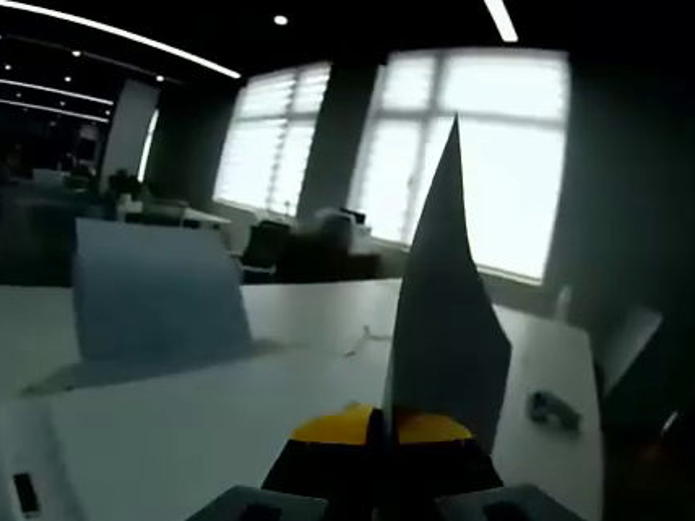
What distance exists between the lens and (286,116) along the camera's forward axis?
3.65 metres

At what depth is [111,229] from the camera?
32.2cm

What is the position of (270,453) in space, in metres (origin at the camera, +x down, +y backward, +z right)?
(0.144, -0.223, -0.060)

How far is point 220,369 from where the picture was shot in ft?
1.07

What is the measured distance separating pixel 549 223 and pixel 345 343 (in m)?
1.95

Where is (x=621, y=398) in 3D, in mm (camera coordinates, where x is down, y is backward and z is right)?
(1019, -1718, 1918)

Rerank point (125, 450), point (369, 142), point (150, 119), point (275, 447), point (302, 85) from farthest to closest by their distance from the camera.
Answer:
1. point (150, 119)
2. point (302, 85)
3. point (369, 142)
4. point (275, 447)
5. point (125, 450)

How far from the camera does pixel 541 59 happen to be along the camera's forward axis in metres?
2.09

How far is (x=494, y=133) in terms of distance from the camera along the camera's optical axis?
2353 mm

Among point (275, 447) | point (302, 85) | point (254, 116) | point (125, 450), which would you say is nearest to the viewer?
point (125, 450)

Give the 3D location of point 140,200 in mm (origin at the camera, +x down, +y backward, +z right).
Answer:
(-587, -3012, -2128)

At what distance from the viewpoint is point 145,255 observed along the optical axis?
0.34 metres

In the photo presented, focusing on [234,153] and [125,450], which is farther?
[234,153]

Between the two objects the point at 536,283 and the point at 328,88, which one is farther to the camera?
the point at 328,88

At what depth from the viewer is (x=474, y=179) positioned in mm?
2445

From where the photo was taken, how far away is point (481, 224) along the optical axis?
7.922 ft

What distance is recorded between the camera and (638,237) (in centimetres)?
170.3

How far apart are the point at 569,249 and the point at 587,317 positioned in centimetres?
49.9

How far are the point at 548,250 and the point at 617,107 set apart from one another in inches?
49.17

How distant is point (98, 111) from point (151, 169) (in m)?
1.69

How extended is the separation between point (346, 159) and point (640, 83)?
8.832 feet

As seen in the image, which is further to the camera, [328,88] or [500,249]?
[328,88]

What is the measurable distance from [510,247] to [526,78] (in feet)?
4.54
